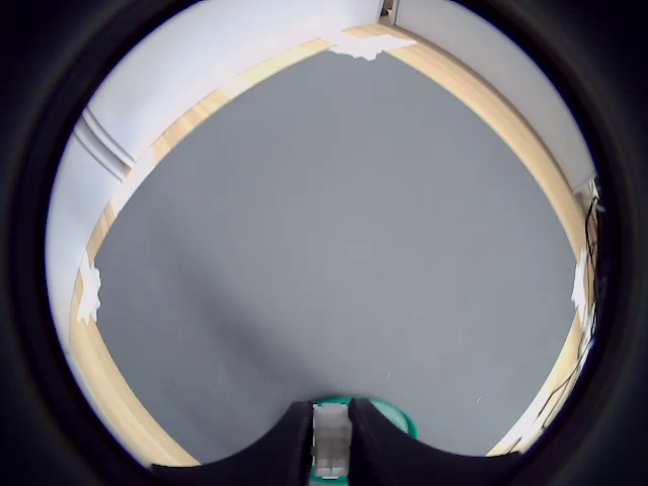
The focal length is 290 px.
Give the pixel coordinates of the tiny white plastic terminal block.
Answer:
[331,439]

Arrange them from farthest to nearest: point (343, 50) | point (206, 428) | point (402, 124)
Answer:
point (343, 50) → point (402, 124) → point (206, 428)

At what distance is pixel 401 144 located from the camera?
0.582ft

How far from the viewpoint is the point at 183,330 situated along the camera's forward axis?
15.1 cm

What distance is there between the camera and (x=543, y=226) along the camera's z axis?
16.6 centimetres

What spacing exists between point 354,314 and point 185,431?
16.1 centimetres

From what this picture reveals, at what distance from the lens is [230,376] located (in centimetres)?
14.5

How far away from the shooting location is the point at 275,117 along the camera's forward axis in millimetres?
183

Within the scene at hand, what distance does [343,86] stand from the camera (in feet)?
0.63

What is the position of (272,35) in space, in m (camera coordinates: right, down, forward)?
(-0.051, -0.202, 0.173)

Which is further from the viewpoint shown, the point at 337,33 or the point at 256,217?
the point at 337,33

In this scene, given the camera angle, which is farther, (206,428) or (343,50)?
(343,50)

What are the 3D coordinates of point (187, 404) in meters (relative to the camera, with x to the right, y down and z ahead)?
(-0.096, 0.106, 0.139)

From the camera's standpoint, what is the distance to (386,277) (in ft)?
0.52

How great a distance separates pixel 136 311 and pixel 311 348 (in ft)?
0.43

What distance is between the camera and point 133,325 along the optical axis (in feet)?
0.49

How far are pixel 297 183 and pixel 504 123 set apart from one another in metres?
0.22

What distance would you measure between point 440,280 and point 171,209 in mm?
181
